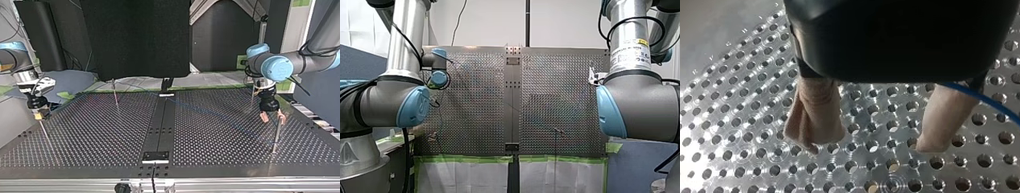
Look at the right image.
(1) Is the surface at [736, 120] at a shallower depth than the surface at [753, 9]? Yes or no?
Solution: yes
(2) Along the viewing direction, how far away is the surface at [1001, 167]? (Unit: inches)
Solution: 7.3 in
(3) In three-dimensional space, how far apart are the surface at [714, 164] and the surface at [1001, 167]? (Unit: inches)
Solution: 8.0 in
(4) what is distance of the surface at [714, 164] to the camera
(Unit: inches)
Solution: 9.8 in
(5) What is the distance between the camera and the surface at [912, 151]? (Unit: inches)
Solution: 8.2 in
(6) I need to know: is the surface at [861, 167] over 3.4 in from the camera? Yes or no?
Solution: yes
(7) depth of the surface at [926, 92]
(Unit: inches)
Solution: 9.0 in
